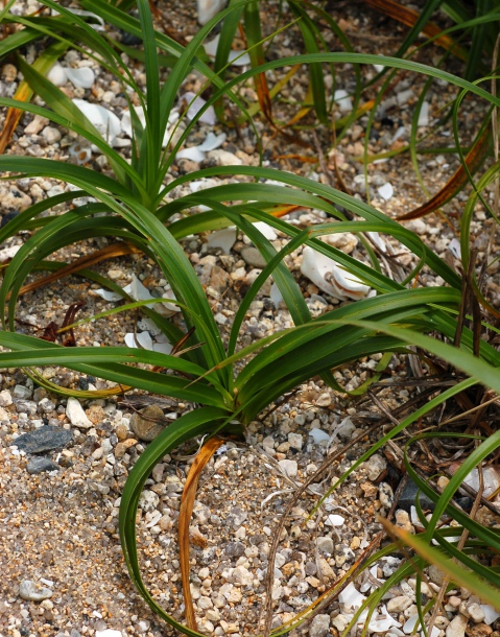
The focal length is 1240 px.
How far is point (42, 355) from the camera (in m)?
0.648
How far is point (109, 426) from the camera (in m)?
0.739
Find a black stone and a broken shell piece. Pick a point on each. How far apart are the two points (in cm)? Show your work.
Black stone: pixel (44, 440), depth ≈ 72.2 cm
Broken shell piece: pixel (331, 277), depth ≈ 80.5 cm
Gap in the image plane ≈ 19.8 cm
Depth gap = 80.5 - 72.2 = 8.3 cm
Straight-line distance = √(gap in the image plane² + depth gap²) = √(19.8² + 8.3²) = 21.5 cm
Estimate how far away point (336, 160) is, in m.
0.905
